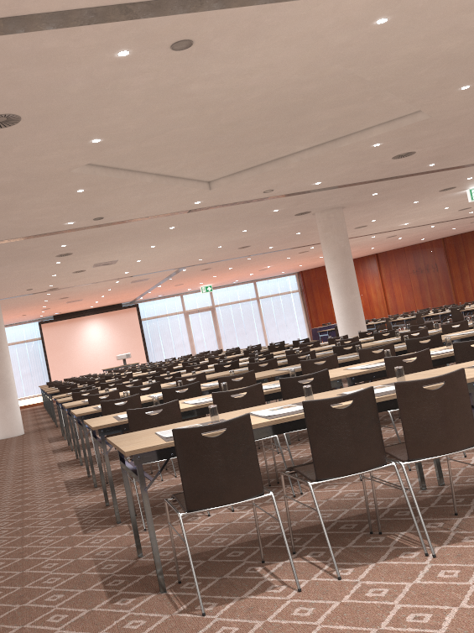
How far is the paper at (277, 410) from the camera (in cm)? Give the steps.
Edges: (252, 415), (302, 405)
True size: about 32.4 cm
Apparent size = sqrt((302 - 252)^2 + (415 - 405)^2) = 51 px
Focal length: about 740 px
Distance from the camera = focal length * true size / apparent size = 740 * 32.4 / 51 = 470.1 cm
